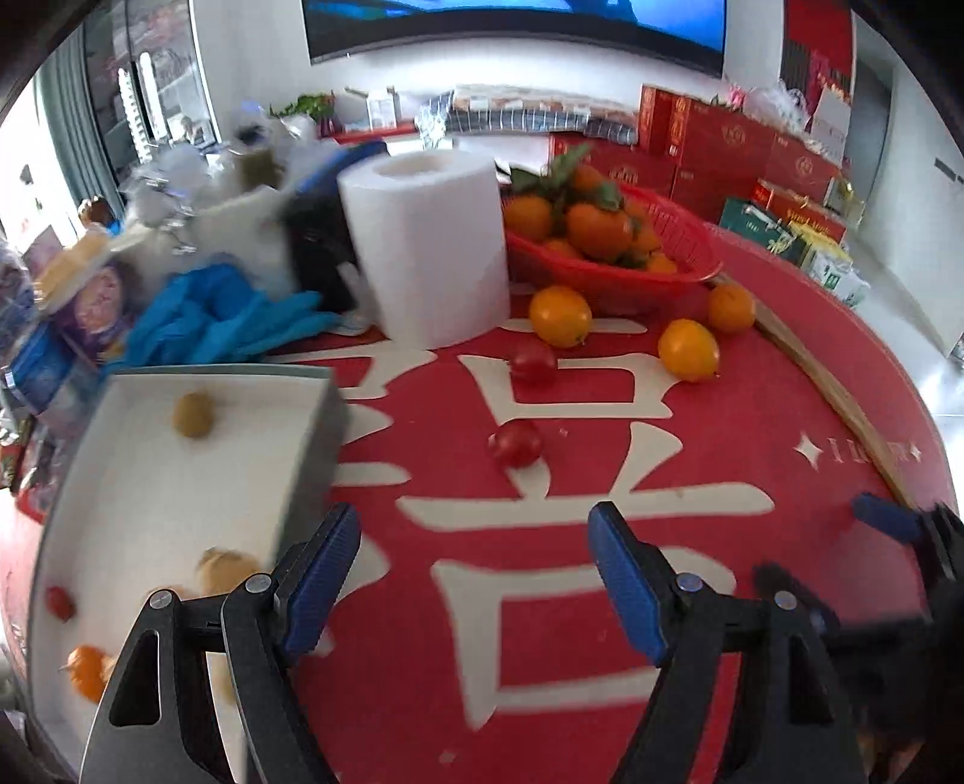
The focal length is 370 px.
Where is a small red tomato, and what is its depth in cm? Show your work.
Pixel: (513, 445)
Edge pixels: (493, 455), (539, 433)
Size in pixels = sqrt((539 - 493)^2 + (455 - 433)^2) = 51 px
True size ≈ 2.2 cm
Depth = focal length * true size / size in pixels = 370 * 2.2 / 51 = 16.0 cm
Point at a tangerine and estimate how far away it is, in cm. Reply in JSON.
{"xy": [687, 350], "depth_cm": 17.1}
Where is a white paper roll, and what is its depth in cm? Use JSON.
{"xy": [423, 216], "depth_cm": 14.7}
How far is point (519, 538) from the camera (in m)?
0.146
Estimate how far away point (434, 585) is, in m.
0.136
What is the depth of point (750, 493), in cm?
14.7
